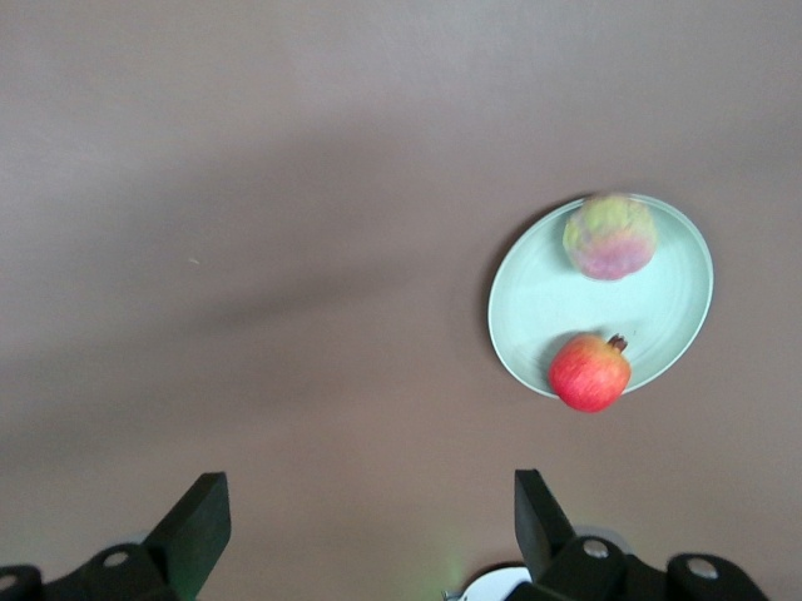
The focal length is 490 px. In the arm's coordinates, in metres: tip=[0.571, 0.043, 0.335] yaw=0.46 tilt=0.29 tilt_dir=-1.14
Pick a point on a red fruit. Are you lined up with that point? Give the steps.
Red fruit: at (589, 372)
Going straight down, the gripper lands at: (391, 228)
Gap right in the image ≈ 0.193 m
Gap up in the image ≈ -0.135 m
Image right, in the arm's axes = (cos(yaw), sin(yaw)) = (cos(0.46), sin(0.46)) = (0.896, 0.444)
Image up, in the arm's axes = (-sin(yaw), cos(yaw)) = (-0.444, 0.896)
Move = gap right × image right + gap up × image up = 0.193 × (0.896, 0.444) + (-0.135) × (-0.444, 0.896) = (0.233, -0.035) m
Target = tip + move = (0.571, 0.043) + (0.233, -0.035) = (0.804, 0.008) m
Distance to move = √(0.233² + (-0.035)²) = 0.236 m
Lined up (within 0.02 m)? 0.236 ≥ 0.02, so no
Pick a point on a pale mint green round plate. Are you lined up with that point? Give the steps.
Pale mint green round plate: at (544, 301)
Going straight down, the gripper lands at: (391, 228)
Gap right in the image ≈ 0.155 m
Gap up in the image ≈ -0.078 m
Image right, in the arm's axes = (cos(yaw), sin(yaw)) = (cos(0.46), sin(0.46)) = (0.896, 0.444)
Image up, in the arm's axes = (-sin(yaw), cos(yaw)) = (-0.444, 0.896)
Move = gap right × image right + gap up × image up = 0.155 × (0.896, 0.444) + (-0.078) × (-0.444, 0.896) = (0.174, -0.001) m
Target = tip + move = (0.571, 0.043) + (0.174, -0.001) = (0.745, 0.042) m
Distance to move = √(0.174² + (-0.001)²) = 0.174 m
Lined up (within 0.02 m)? 0.174 ≥ 0.02, so no
